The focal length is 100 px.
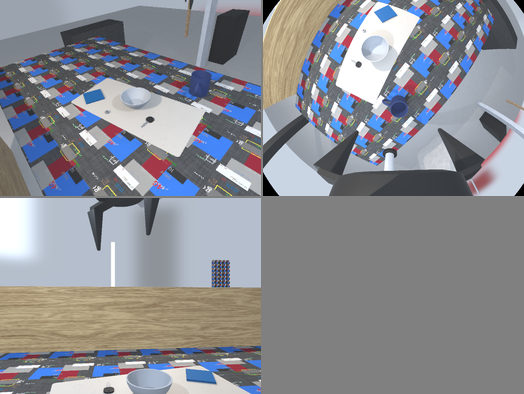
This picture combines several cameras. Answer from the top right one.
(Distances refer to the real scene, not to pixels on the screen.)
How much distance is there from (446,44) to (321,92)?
0.675 m

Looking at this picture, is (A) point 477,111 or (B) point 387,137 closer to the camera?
(B) point 387,137

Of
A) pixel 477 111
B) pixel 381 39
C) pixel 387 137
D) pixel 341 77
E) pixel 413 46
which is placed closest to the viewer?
pixel 381 39

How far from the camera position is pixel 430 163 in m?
0.989

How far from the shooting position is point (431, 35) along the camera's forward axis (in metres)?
0.332

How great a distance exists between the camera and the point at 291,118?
49.07 inches

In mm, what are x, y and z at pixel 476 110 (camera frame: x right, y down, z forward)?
(1352, 198, 1124)

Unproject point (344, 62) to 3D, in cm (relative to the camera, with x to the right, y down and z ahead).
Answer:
(-22.1, -16.1, 37.3)

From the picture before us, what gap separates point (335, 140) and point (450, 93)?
0.752 meters

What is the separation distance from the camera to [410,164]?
4.836 feet

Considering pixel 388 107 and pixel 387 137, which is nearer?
pixel 388 107

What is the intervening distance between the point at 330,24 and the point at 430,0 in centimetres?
51.6

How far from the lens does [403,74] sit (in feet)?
1.284

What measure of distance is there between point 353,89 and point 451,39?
20.35 inches

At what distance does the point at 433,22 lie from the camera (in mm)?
311

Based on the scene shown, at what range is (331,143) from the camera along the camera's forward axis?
4.413ft

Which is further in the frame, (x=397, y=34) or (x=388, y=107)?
(x=388, y=107)

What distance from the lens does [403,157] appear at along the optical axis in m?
1.396

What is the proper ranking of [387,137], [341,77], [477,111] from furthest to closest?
[477,111] → [387,137] → [341,77]

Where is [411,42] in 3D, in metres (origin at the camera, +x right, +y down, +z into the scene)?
(0.074, -0.235, 0.347)

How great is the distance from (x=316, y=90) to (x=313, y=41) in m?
0.285

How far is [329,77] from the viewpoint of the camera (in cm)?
39.4

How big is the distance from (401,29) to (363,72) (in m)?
0.247
